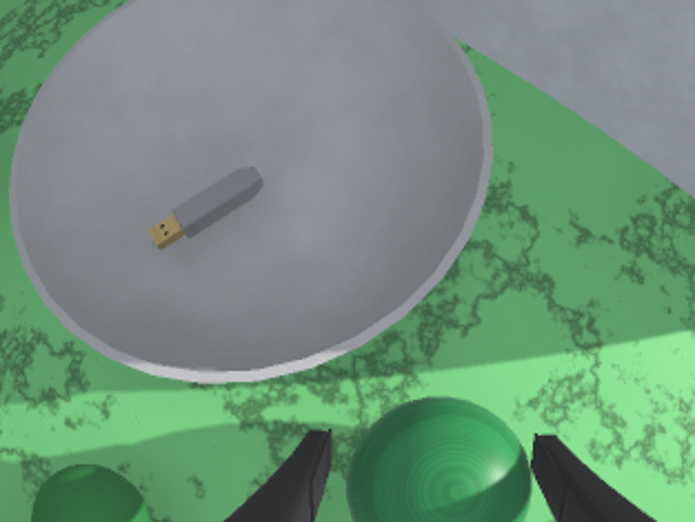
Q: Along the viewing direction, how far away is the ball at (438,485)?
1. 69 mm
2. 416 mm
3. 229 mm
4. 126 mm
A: 4.
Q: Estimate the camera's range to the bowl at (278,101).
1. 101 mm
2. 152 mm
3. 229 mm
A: 3.
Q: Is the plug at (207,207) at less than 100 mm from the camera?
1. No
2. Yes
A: 1.
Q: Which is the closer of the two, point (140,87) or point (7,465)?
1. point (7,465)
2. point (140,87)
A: 1.
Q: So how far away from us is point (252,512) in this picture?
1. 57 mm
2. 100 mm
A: 2.
